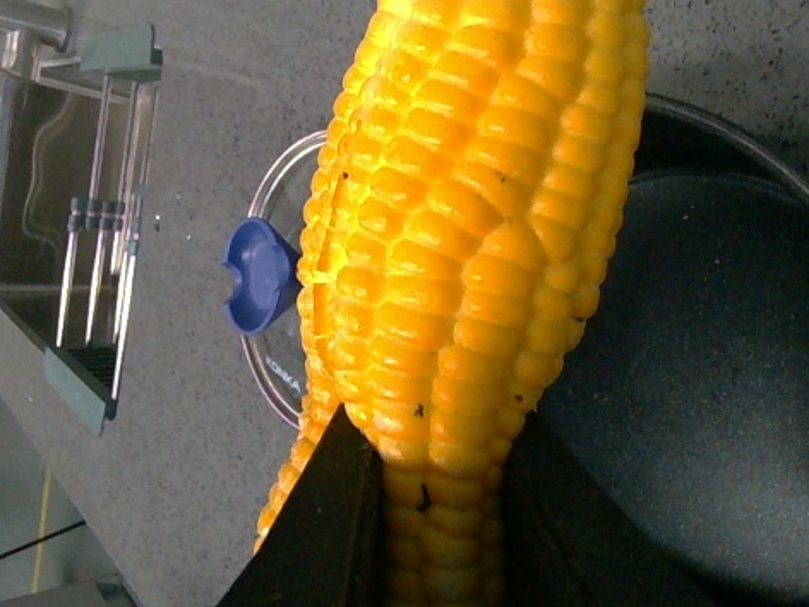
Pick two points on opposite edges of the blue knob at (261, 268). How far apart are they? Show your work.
Actual size ≈ 5.6 cm
Edge pixels: (261, 220), (261, 331)
Size in pixels = 331 - 220 = 111 px
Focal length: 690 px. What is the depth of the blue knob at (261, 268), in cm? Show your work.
Depth = focal length · actual size / size in pixels = 690 · 5.6 / 111 = 34.8 cm
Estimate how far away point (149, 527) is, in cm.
53.8
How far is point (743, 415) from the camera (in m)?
0.214
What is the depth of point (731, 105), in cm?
22.4
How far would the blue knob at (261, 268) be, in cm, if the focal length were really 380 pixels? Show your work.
Depth = focal length · actual size / size in pixels = 380 · 5.6 / 111 = 19.2 cm
